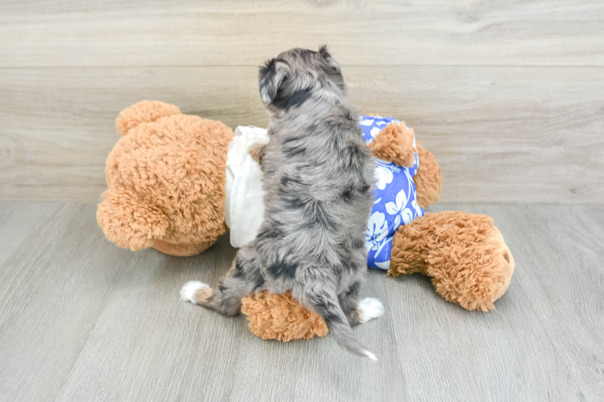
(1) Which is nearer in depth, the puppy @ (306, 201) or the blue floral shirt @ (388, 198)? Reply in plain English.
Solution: Between the blue floral shirt @ (388, 198) and the puppy @ (306, 201), the nearer to the camera turns out to be the puppy.
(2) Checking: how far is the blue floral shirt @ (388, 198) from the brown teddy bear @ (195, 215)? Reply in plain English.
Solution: A straight line from the blue floral shirt @ (388, 198) to the brown teddy bear @ (195, 215) would be 7.7 inches long.
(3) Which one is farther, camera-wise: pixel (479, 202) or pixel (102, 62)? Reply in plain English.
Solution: Of pixel (479, 202) and pixel (102, 62), the one sitting further away is pixel (479, 202).
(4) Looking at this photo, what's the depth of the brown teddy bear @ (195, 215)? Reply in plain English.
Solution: The distance from the camera to the brown teddy bear @ (195, 215) is 20.8 inches.
